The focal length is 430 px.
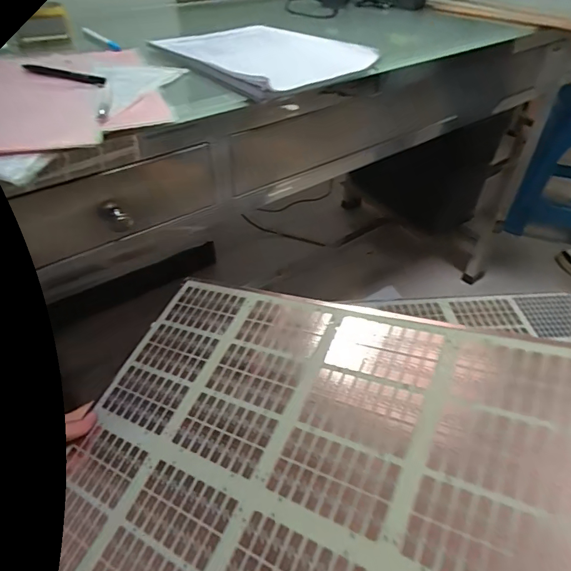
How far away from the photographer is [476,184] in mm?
1479

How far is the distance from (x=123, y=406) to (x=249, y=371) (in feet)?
0.465

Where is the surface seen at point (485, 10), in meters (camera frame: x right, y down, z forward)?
(0.456, -0.629, 0.988)

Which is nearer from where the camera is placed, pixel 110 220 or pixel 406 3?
pixel 110 220

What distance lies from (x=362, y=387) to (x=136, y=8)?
3.006ft

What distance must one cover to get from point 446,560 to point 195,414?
0.785 ft

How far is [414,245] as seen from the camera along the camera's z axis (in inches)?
55.75

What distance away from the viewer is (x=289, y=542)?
31.0 centimetres

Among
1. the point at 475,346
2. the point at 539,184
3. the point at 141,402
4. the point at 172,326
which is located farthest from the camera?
the point at 539,184

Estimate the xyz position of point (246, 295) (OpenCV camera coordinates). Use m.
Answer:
(-0.045, 0.011, 0.494)

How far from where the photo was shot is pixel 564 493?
10.54 inches

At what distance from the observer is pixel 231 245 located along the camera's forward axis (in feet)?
4.762

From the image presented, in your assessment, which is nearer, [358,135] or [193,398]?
[193,398]

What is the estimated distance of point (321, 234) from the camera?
1.666m

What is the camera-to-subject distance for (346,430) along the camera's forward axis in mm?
351

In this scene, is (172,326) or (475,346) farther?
(172,326)

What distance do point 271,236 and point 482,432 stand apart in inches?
48.82

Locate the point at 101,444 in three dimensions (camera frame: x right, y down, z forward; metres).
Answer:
(-0.182, 0.157, 0.428)

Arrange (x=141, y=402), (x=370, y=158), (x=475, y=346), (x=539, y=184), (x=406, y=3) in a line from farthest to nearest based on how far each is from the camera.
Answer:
(x=539, y=184)
(x=406, y=3)
(x=370, y=158)
(x=141, y=402)
(x=475, y=346)

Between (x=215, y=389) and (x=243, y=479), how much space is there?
0.096 metres

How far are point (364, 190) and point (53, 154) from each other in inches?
53.35

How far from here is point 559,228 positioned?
5.206 ft

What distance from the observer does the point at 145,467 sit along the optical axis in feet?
1.295
